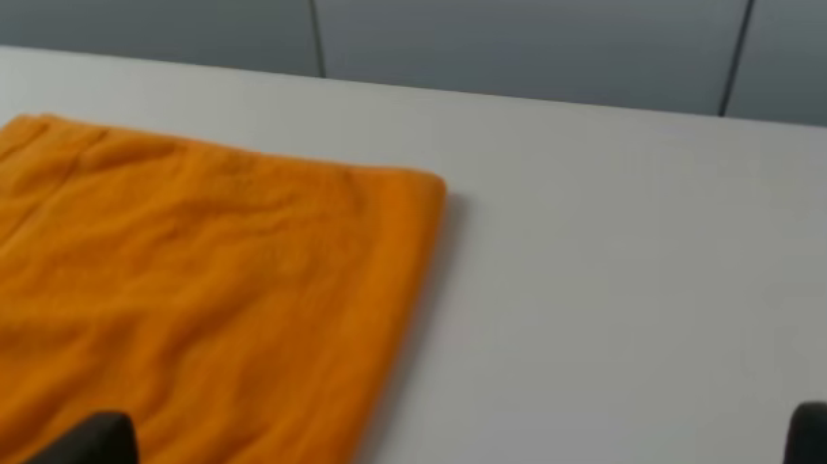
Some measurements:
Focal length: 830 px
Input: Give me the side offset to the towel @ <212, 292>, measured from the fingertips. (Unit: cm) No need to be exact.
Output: Left by 12 cm
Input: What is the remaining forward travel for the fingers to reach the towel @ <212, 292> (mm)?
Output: 329 mm
